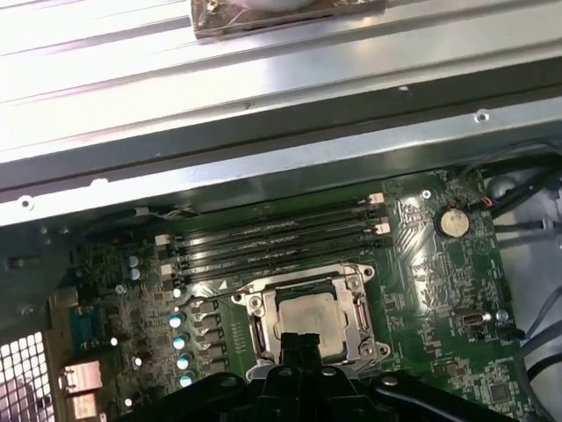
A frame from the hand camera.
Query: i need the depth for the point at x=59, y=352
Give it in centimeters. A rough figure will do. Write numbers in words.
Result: Twenty-two centimetres.
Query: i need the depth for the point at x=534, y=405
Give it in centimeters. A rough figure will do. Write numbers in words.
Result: Twenty-three centimetres.
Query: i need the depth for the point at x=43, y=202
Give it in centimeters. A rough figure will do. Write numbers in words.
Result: Ten centimetres.
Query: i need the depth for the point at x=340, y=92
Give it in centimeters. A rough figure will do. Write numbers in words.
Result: Twenty-eight centimetres.
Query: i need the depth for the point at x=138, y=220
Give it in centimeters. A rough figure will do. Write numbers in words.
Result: Twenty-three centimetres.
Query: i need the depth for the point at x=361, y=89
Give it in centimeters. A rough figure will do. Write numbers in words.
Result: Twenty-eight centimetres.
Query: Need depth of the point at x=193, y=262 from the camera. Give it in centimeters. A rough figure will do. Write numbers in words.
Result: Twenty-five centimetres.
